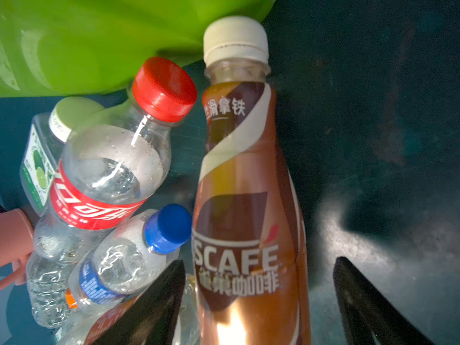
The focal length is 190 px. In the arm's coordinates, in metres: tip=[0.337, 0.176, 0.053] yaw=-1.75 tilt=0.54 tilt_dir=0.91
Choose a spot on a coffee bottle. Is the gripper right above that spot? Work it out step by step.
Coffee bottle: at (245, 209)
Spot straight below the gripper: (251, 269)
Offset right in the image ≈ 0.002 m
Offset up in the image ≈ 0.034 m
Image right, in the arm's axes = (cos(yaw), sin(yaw)) = (cos(-1.75), sin(-1.75)) = (-0.178, -0.984)
Image up, in the arm's axes = (-sin(yaw), cos(yaw)) = (0.984, -0.178)
Move = offset right × image right + offset up × image up = 0.002 × (-0.178, -0.984) + 0.034 × (0.984, -0.178) = (0.033, -0.008) m
Target = tip + move = (0.337, 0.176) + (0.033, -0.008) = (0.370, 0.168) m
Distance to move = √(0.033² + (-0.008)²) = 0.034 m
Lined up (within 0.02 m)? 0.034 ≥ 0.02, so no
